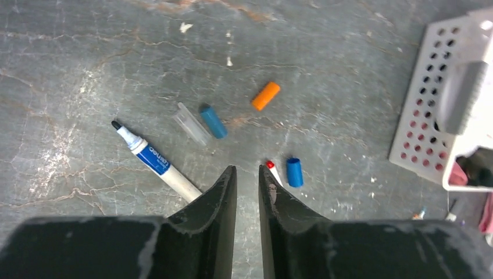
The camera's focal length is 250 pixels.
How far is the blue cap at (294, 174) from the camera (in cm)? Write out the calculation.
True size ≈ 3.5 cm
Edge pixels: (292, 157), (296, 187)
Apparent size = √((296 − 292)² + (187 − 157)²) = 30 px
Distance = focal length × true size / apparent size = 250 × 3.5 / 30 = 29.2 cm
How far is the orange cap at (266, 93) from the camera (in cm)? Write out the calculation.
True size ≈ 3.1 cm
Edge pixels: (254, 107), (276, 84)
Apparent size = √((276 − 254)² + (107 − 84)²) = 32 px
Distance = focal length × true size / apparent size = 250 × 3.1 / 32 = 24.2 cm
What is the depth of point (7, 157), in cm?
18.1
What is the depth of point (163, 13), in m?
0.199
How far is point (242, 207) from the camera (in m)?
0.276
